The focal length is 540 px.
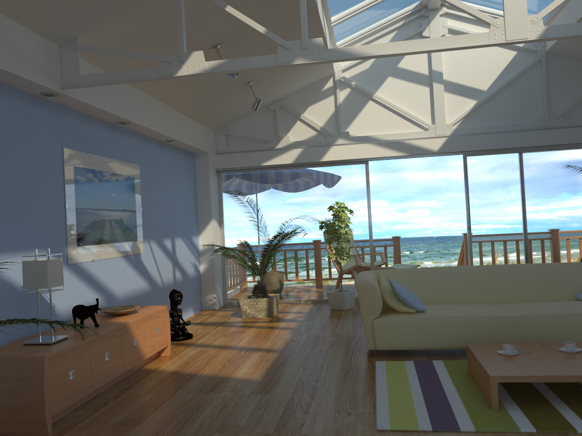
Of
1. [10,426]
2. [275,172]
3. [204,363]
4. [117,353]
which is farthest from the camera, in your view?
[275,172]

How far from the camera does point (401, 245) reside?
549 inches

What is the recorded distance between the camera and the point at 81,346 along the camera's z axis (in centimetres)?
344

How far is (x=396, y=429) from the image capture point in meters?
2.91

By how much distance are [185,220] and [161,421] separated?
13.2 ft

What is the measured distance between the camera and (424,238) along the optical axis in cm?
1386

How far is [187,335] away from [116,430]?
246 cm

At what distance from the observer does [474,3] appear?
7.13 metres

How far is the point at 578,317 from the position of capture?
4190mm

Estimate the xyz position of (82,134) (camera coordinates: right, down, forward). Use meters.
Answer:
(-1.79, -0.72, 4.59)

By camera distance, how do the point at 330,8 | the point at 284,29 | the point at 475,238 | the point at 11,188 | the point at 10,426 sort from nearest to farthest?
the point at 10,426
the point at 11,188
the point at 284,29
the point at 330,8
the point at 475,238

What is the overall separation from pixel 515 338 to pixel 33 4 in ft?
13.8

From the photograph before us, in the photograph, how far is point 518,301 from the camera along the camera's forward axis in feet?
15.9

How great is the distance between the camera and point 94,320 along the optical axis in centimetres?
394

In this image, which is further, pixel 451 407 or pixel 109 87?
pixel 109 87

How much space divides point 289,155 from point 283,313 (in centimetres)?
223

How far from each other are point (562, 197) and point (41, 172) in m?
6.30

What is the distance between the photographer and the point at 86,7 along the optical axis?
12.0 ft

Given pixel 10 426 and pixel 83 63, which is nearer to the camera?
pixel 10 426

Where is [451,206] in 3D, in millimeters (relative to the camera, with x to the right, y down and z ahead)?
(4085, -286, 13706)

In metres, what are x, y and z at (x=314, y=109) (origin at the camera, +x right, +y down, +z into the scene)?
(0.33, -1.56, 7.69)

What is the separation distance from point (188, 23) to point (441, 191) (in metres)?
10.5
